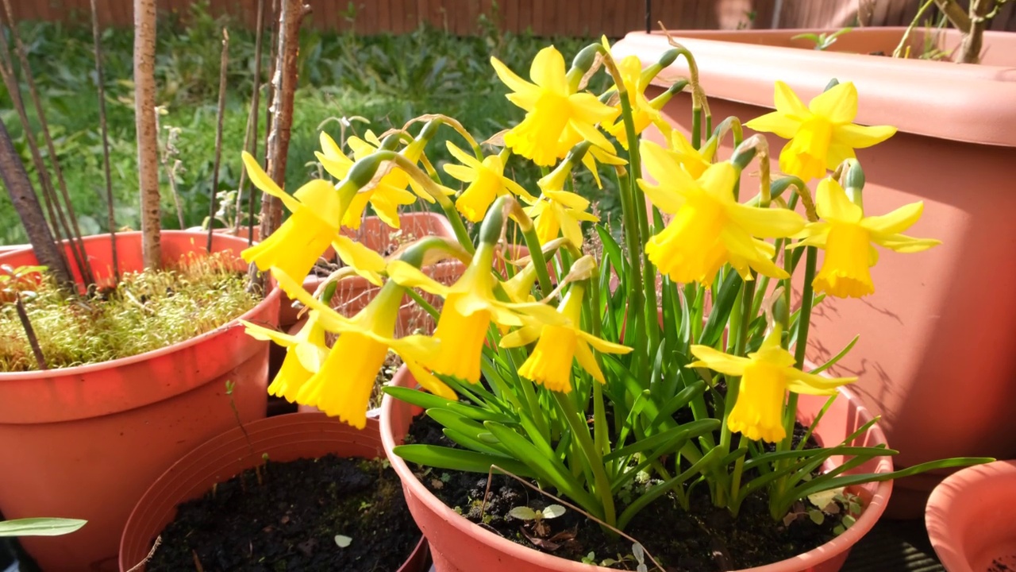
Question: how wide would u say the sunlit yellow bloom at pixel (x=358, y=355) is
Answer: About 5.0 centimeters.

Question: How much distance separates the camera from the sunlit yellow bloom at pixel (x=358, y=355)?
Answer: The depth is 29.6 centimeters.

